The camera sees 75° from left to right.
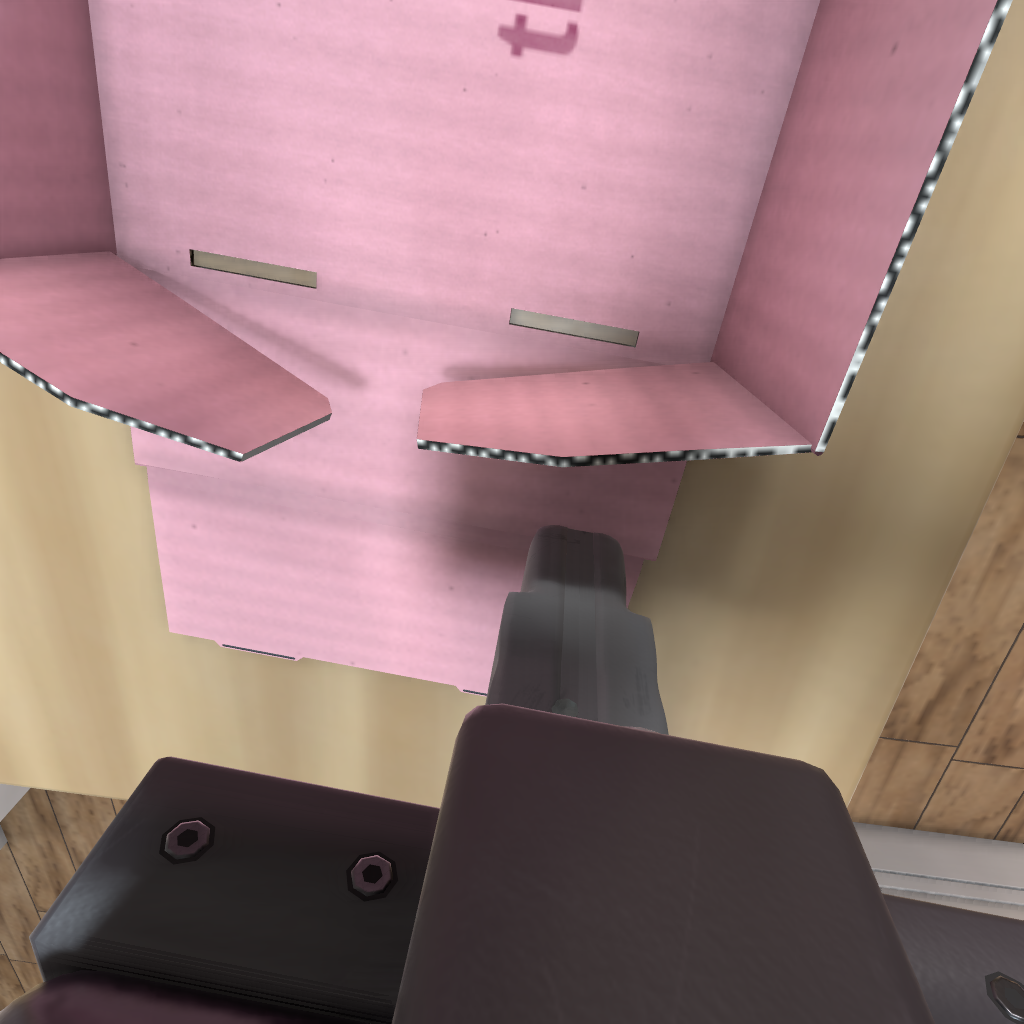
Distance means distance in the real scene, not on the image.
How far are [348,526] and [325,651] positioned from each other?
0.045m

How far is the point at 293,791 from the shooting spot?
69 millimetres

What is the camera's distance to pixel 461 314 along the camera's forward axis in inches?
6.05

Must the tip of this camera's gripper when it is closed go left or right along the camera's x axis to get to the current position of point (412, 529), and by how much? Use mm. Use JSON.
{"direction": "left", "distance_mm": 41}

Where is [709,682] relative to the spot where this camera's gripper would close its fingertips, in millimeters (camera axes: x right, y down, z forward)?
(46, 35, 42)

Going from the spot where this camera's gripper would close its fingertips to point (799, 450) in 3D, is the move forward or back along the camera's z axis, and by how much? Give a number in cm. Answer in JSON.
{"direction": "back", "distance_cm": 4.7}

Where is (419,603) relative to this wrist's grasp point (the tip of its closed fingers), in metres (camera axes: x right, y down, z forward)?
(-0.040, 0.011, 0.034)

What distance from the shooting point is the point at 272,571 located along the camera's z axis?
7.52 inches

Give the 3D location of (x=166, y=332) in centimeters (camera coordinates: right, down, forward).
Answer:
(-7.2, -3.8, 13.8)

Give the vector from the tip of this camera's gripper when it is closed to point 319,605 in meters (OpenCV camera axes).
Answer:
(-0.070, 0.012, 0.038)

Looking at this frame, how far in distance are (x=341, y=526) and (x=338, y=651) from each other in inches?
1.69

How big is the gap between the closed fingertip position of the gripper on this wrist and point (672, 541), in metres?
0.038

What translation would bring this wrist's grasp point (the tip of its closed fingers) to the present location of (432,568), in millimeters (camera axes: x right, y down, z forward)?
(-36, 0, 29)

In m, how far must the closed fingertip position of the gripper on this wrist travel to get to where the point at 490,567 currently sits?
0.033

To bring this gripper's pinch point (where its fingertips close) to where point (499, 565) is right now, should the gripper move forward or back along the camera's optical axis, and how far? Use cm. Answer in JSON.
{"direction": "forward", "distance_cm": 2.7}

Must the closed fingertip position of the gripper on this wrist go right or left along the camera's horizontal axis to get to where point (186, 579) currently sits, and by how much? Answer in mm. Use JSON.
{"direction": "left", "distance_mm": 109}

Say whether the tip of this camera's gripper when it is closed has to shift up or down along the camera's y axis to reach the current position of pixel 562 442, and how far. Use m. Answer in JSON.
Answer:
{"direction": "up", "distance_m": 0.028}

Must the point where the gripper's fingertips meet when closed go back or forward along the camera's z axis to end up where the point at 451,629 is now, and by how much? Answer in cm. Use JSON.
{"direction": "forward", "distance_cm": 3.7}

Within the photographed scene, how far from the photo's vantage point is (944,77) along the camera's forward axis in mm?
88

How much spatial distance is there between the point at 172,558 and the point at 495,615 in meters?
0.095
